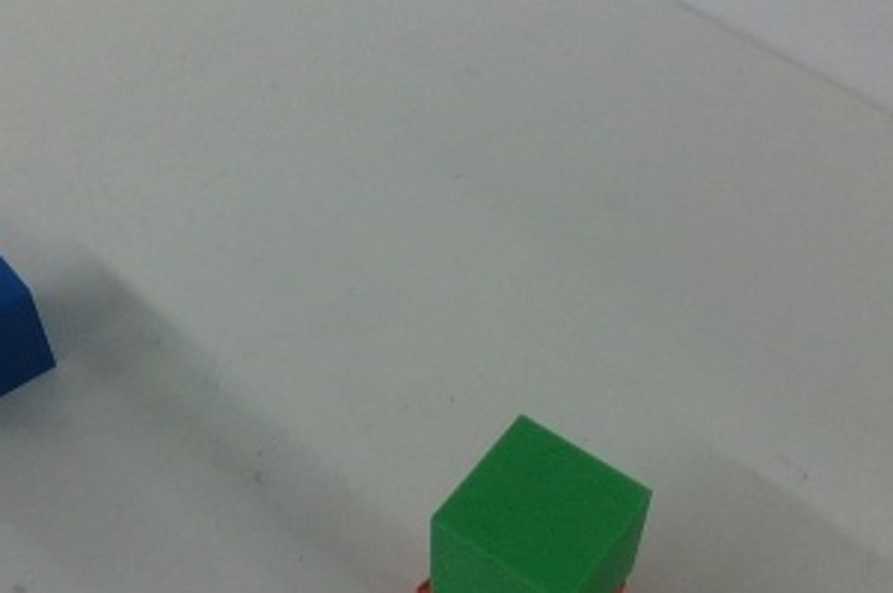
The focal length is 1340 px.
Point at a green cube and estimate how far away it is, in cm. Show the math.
Location: (538, 520)
Edge pixels: (460, 487), (612, 591)
Size in the image = √((612 - 460)² + (591 - 487)²) = 184 px
Physical size ≈ 5.8 cm
Depth = focal length × physical size / size in the image = 1340 × 5.8 / 184 = 42.2 cm
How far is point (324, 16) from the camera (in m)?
0.69
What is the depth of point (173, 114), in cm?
65.3
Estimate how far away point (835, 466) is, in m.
0.54
